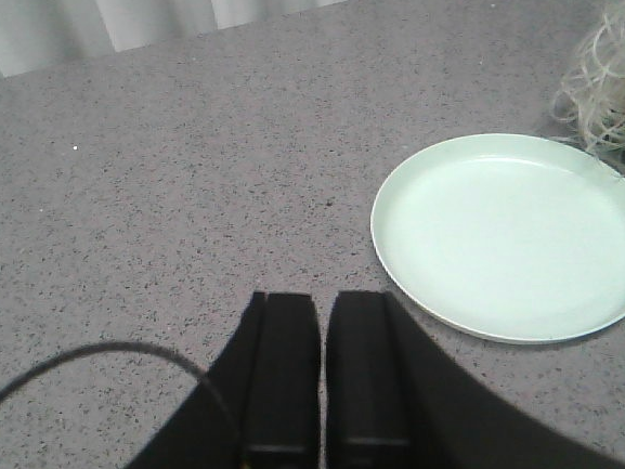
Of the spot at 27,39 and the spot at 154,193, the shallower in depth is the spot at 154,193.
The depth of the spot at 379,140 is 18.3 in.
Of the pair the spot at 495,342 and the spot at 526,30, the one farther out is the spot at 526,30.
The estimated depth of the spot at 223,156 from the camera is 18.8 in.
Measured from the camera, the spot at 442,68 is 20.6 in away.
